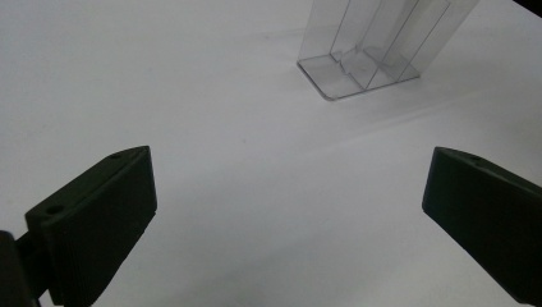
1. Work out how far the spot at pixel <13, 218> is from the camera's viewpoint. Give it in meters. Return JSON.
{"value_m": 0.144}
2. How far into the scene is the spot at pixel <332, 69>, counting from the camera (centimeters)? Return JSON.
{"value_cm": 25.5}
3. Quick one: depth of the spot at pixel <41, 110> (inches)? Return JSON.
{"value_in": 7.4}
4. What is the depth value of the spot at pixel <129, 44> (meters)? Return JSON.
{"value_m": 0.244}
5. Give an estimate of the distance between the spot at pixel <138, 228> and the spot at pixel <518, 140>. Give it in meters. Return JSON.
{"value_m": 0.328}
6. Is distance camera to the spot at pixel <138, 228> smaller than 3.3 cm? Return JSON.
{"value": false}
